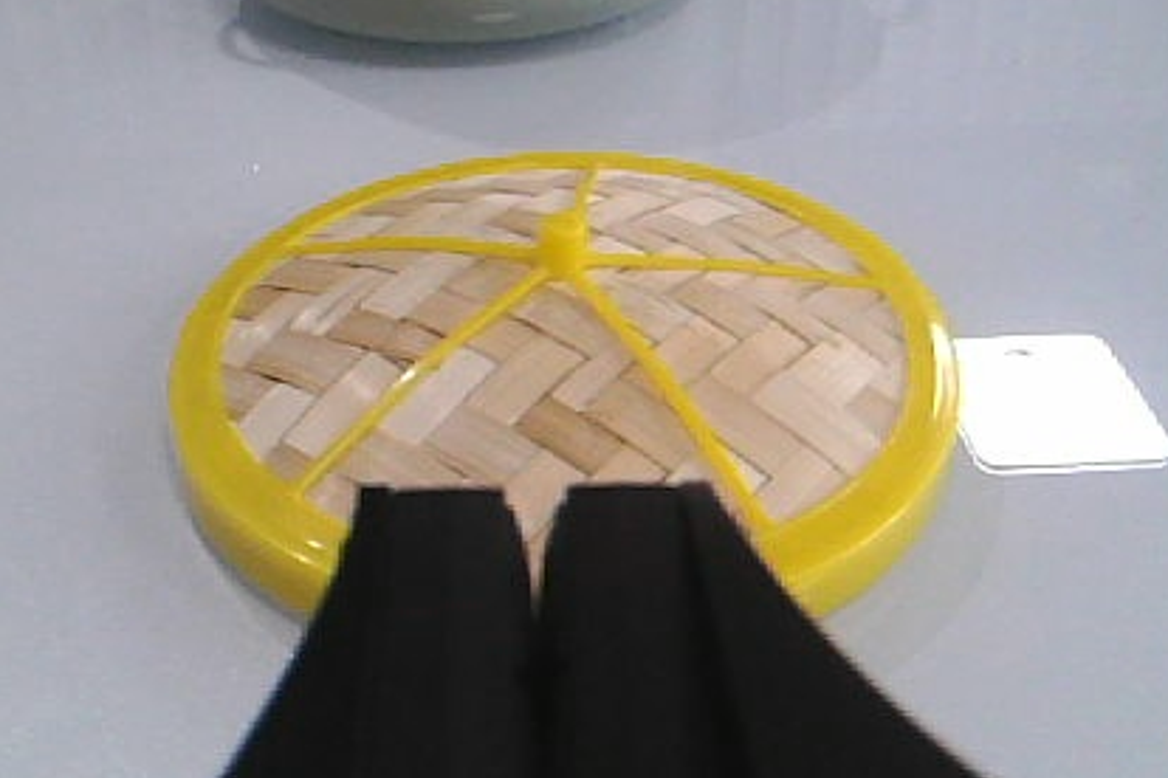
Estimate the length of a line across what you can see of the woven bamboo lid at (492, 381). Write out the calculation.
True size: about 21.0 cm
Edge pixels: (173, 380), (952, 384)
Apparent size = sqrt((952 - 173)^2 + (384 - 380)^2) = 779 px
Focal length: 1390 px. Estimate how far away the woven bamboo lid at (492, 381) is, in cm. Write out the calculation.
Depth = focal length * true size / apparent size = 1390 * 21.0 / 779 = 37.5 cm
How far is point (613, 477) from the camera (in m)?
0.331
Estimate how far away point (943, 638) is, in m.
0.322
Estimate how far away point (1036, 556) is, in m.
0.344
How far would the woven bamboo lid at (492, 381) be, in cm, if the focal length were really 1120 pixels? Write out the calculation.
Depth = focal length * true size / apparent size = 1120 * 21.0 / 779 = 30.2 cm
